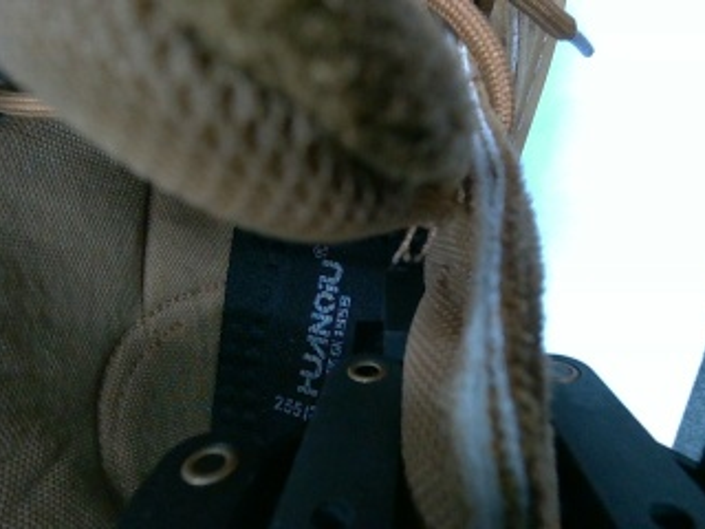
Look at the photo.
From the camera, how far is the spot at (640, 252) in centimeters?
18.1
How much distance separates the camera from the spot at (659, 296) in centimeters?
18.3
How far back from the lens is the spot at (606, 104) in centimeters?
17.4
depth from camera for the spot at (595, 188)
Report lengths in centimeters.
18.0
What's the camera's distance to the spot at (681, 331) in centimeters?
18.5
Distance between the spot at (640, 252) and the spot at (576, 256) please
Report lengths in centimeters.
2.5
